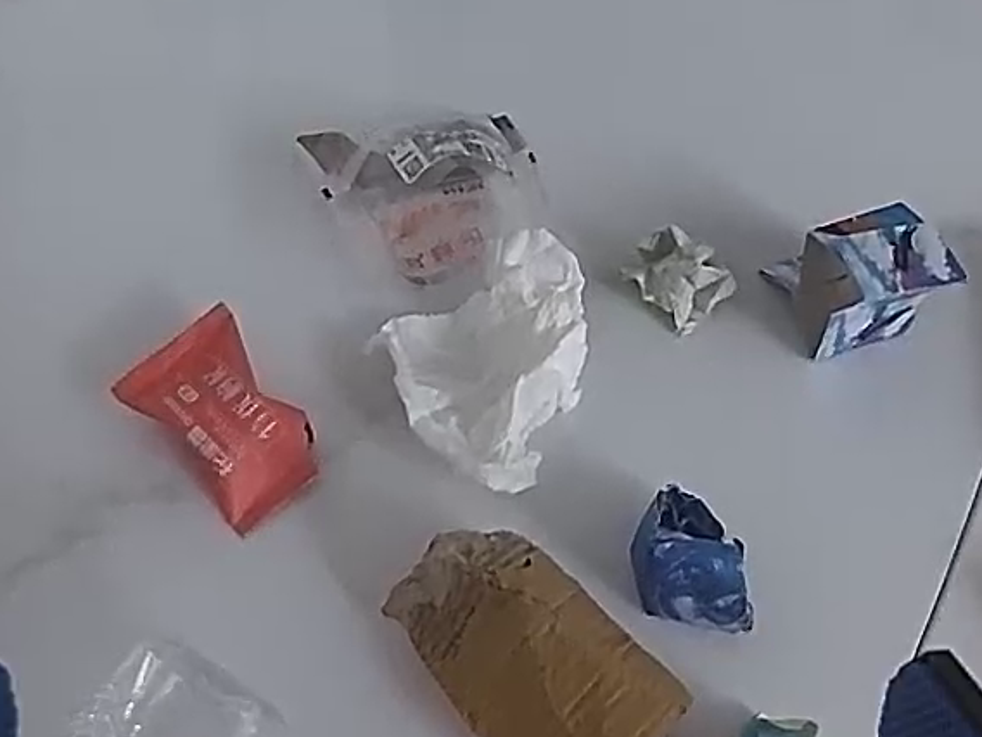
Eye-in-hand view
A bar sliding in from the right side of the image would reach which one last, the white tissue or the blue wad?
the white tissue

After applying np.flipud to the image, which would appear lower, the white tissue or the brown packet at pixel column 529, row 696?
the white tissue

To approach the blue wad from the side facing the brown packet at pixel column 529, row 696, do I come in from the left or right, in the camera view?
left

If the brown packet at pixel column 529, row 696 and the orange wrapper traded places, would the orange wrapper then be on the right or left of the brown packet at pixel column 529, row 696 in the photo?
right

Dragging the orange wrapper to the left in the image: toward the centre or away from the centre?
away from the centre

